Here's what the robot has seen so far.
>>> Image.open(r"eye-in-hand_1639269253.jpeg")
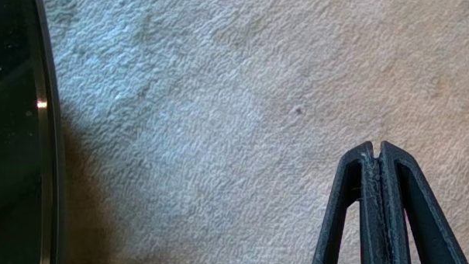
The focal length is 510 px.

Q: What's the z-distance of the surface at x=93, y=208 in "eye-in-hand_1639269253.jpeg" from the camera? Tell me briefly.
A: 0.686 metres.
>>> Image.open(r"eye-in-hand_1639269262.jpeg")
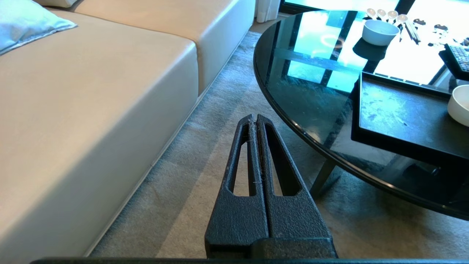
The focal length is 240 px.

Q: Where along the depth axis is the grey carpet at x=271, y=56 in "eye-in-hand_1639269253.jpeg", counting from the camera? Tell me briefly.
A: I'd estimate 0.689 metres.
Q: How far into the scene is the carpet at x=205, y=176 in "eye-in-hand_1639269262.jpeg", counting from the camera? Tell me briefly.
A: Somewhere near 0.933 metres.
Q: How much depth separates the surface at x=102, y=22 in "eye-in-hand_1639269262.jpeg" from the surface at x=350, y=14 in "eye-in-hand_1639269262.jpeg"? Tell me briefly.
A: Estimated 0.157 metres.
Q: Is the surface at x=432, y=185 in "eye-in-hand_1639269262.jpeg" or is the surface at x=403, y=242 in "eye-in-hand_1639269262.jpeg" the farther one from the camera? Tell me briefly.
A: I think the surface at x=403, y=242 in "eye-in-hand_1639269262.jpeg".
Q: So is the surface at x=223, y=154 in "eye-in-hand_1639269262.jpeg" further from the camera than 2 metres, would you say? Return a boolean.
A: False
